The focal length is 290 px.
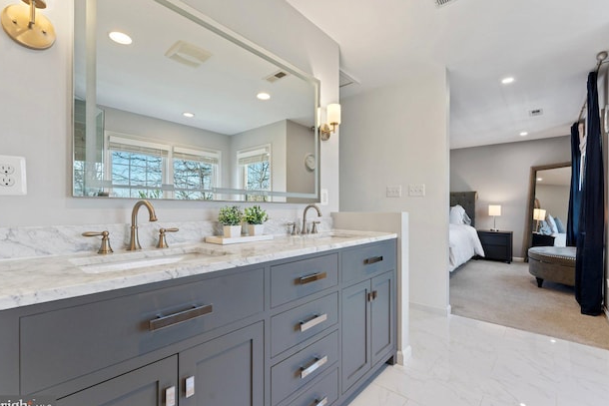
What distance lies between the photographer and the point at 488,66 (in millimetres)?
2834

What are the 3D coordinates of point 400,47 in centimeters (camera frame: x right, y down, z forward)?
(86, -138, 255)

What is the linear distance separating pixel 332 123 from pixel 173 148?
4.20 ft

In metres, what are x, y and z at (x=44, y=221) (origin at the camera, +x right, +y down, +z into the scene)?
(-0.93, 0.07, 1.03)

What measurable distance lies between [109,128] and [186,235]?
56 centimetres

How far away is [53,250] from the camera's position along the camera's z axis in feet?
3.37

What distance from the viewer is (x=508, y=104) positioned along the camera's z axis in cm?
386

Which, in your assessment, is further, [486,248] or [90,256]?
[486,248]

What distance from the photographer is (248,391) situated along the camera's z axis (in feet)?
3.34

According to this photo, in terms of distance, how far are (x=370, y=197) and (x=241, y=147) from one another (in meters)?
2.12

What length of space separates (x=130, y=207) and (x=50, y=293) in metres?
0.67

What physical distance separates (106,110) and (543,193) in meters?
6.90

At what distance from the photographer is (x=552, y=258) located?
353 cm

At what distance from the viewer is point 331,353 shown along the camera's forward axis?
1395 mm

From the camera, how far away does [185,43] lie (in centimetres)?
143

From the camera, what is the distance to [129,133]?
1.25m

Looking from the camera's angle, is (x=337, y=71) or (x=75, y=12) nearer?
(x=75, y=12)

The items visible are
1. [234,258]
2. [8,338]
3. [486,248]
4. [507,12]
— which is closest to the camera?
[8,338]

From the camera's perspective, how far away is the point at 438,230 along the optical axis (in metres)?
2.91

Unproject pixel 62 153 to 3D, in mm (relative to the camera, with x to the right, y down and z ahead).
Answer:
(-903, -186, 1077)

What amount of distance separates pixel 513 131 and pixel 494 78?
2624 millimetres

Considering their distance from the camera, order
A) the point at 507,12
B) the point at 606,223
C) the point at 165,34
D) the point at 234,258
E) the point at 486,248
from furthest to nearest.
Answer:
the point at 486,248 > the point at 606,223 > the point at 507,12 > the point at 165,34 > the point at 234,258

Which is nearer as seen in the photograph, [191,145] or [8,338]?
[8,338]
